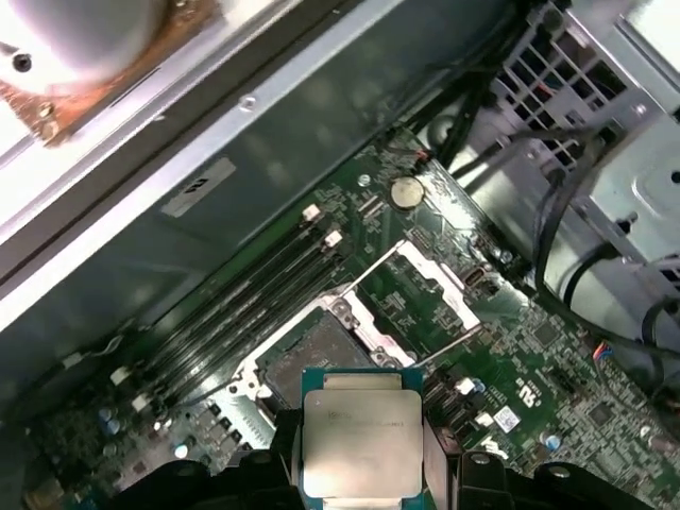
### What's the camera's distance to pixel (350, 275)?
About 263 millimeters

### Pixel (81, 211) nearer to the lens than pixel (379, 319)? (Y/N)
Y

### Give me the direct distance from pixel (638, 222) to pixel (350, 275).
About 150 millimeters

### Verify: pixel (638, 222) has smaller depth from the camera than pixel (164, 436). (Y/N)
Y

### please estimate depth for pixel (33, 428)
About 257 millimeters

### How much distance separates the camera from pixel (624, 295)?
About 274 millimeters

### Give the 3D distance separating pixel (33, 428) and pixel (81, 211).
About 218 millimeters

